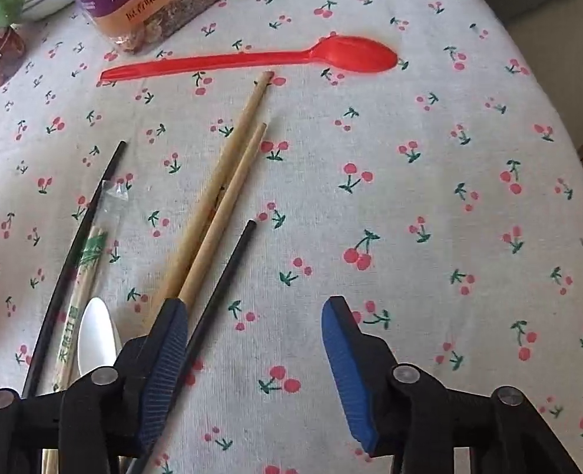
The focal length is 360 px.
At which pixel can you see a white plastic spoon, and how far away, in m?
(98, 336), 0.149 m

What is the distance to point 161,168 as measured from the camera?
7.14 inches

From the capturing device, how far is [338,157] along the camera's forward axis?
0.170m

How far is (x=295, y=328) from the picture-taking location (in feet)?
0.496

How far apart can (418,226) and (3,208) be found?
10.07 inches

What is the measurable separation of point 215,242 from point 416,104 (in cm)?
12.3

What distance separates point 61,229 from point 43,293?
0.130ft

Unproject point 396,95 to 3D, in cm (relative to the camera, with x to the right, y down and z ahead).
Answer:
(5.6, -7.2, 17.4)

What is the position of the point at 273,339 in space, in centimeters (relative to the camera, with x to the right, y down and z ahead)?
(-0.7, 4.4, 15.1)

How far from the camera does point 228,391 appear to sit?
0.147m

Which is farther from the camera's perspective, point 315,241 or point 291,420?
point 315,241

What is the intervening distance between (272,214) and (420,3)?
170 millimetres

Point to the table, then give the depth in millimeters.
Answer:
(431, 152), 164 millimeters

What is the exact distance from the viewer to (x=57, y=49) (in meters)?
0.224

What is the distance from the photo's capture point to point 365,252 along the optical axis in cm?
15.6

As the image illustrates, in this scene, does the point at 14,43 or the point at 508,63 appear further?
the point at 14,43

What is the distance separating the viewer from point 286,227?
0.164 meters

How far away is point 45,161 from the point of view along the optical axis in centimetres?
19.5

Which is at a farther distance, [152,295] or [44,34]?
[44,34]

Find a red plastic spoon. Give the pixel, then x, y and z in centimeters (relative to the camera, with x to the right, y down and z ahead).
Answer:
[254,59], at (-2.0, -10.2, 19.1)
